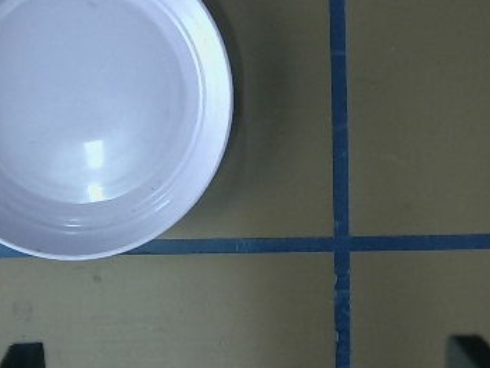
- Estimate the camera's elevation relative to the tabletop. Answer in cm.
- roughly 42.1 cm
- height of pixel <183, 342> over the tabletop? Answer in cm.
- roughly 0.0 cm
